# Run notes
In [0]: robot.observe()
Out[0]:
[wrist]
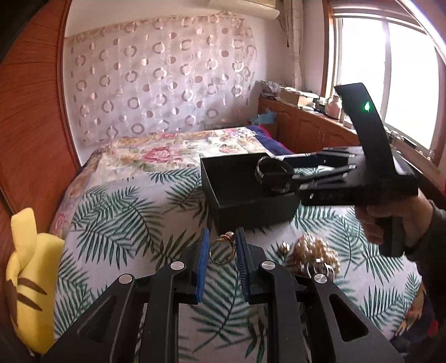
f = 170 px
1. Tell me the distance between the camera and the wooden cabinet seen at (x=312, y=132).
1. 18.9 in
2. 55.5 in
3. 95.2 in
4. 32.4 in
2.
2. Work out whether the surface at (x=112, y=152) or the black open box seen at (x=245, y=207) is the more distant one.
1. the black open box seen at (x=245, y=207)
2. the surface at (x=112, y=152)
2.
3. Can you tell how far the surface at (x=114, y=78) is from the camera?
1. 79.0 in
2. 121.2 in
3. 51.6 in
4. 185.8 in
3.
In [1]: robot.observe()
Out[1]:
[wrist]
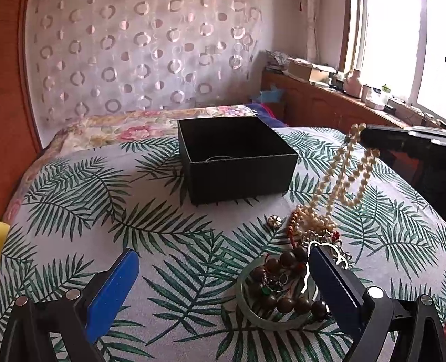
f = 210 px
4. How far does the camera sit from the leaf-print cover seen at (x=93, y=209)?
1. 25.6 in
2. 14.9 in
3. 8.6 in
3.
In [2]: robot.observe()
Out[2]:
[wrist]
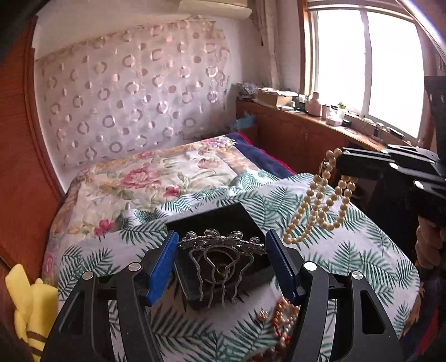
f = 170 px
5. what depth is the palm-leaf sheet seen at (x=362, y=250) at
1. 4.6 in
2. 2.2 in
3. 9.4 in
3.
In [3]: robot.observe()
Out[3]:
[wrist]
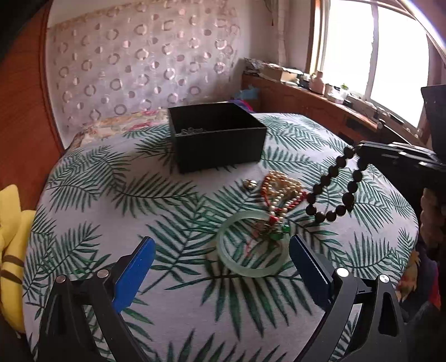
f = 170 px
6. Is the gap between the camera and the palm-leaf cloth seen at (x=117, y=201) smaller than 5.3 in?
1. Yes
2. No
2.
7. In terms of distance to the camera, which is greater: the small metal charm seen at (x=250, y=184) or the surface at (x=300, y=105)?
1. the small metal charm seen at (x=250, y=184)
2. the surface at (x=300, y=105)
2.
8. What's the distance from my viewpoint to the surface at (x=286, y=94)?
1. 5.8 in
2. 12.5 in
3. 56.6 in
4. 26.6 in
3.
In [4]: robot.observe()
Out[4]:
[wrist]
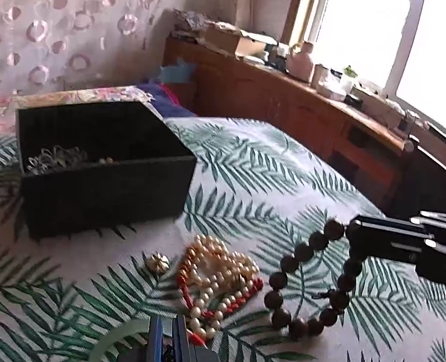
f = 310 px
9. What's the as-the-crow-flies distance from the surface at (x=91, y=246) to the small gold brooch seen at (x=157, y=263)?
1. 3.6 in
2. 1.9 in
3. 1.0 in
2.
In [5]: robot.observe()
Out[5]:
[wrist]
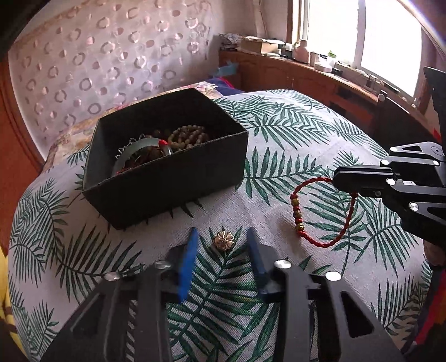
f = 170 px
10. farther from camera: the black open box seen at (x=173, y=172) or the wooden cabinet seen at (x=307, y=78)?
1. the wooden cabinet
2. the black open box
1.
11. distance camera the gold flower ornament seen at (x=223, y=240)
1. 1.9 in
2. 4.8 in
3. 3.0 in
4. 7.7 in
2.
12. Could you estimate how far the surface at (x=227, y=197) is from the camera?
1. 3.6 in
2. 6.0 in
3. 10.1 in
2.
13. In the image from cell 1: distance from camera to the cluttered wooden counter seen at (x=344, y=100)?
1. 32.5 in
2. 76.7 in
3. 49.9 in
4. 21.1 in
3.
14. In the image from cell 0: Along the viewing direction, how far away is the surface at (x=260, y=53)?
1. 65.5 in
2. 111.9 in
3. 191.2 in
1.
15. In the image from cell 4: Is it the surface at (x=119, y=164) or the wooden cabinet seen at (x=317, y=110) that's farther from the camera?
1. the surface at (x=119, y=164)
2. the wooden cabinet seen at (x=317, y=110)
2.
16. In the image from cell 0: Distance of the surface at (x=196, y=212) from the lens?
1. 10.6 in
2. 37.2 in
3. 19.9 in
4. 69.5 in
1.
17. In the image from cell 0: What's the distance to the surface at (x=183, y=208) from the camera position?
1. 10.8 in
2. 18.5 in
1.
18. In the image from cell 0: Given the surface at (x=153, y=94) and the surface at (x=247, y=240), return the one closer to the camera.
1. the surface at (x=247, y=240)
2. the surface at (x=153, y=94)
1.
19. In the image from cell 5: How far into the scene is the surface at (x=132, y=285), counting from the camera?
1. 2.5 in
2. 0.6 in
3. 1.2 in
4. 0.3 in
1.
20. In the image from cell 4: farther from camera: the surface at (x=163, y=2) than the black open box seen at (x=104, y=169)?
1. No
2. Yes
2.
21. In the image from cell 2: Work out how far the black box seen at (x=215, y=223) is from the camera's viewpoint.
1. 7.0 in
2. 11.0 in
2.
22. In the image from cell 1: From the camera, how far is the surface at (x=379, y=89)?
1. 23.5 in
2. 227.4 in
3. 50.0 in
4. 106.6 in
3.
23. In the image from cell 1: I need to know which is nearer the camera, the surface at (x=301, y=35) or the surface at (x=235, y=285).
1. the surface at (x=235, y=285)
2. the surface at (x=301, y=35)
1.
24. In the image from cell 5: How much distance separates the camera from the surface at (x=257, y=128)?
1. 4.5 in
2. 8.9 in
2.
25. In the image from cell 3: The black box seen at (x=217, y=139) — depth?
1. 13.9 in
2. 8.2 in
2.
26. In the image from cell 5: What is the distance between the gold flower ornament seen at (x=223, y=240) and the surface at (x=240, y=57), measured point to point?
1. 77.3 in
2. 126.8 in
1.
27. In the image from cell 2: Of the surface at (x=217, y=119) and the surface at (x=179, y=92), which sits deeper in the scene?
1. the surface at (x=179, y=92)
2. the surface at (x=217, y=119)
2.
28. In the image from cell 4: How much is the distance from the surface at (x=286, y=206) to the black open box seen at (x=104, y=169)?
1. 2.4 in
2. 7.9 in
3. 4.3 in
2.
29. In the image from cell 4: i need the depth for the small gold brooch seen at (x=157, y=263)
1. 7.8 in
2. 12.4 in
1.
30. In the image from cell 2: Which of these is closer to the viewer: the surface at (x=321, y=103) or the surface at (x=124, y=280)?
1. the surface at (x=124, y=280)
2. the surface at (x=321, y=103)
1.
